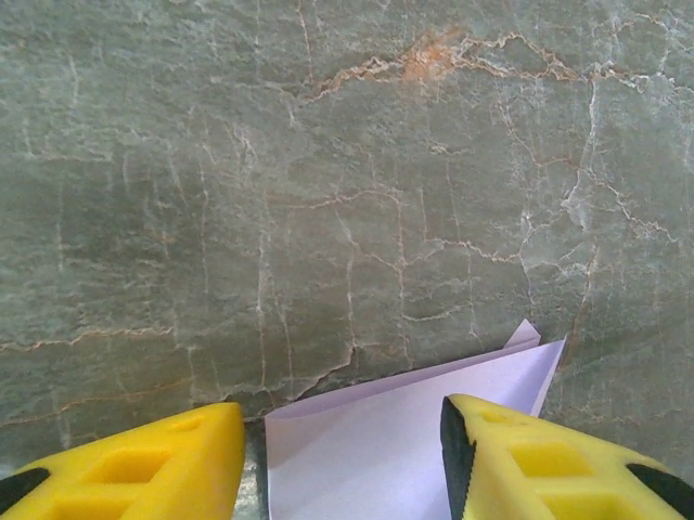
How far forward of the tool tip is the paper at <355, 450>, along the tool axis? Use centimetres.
About 0.6 cm, forward only.
